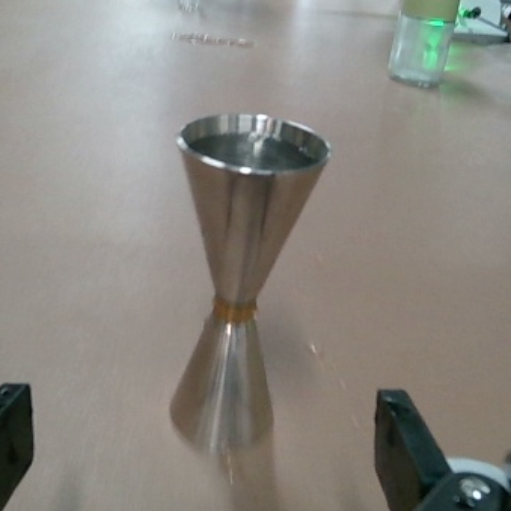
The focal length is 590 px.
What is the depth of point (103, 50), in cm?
77.1
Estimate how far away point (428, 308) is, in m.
0.316
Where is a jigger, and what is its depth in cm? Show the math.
Location: (225, 385)
Edges: (245, 444), (254, 114)
Size in pixels = sqrt((254 - 245)**2 + (444 - 114)**2) = 330 px
Actual size ~ 12.7 cm
Distance from the camera = focal length * actual size / size in pixels = 590 * 12.7 / 330 = 22.7 cm
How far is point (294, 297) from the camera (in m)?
0.313
